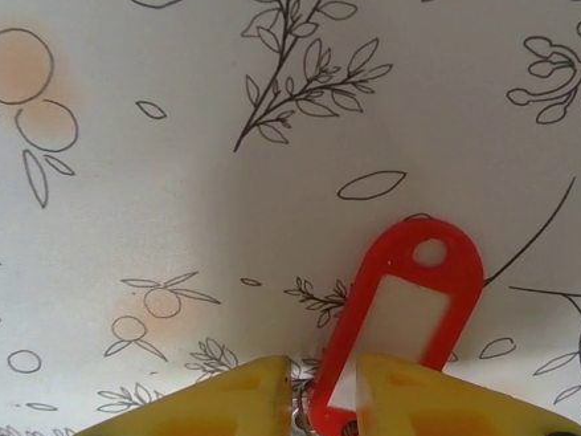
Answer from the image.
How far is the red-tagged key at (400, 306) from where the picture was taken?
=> around 9.3 cm
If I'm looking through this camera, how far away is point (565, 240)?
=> around 8.7 cm
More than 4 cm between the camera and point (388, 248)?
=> yes
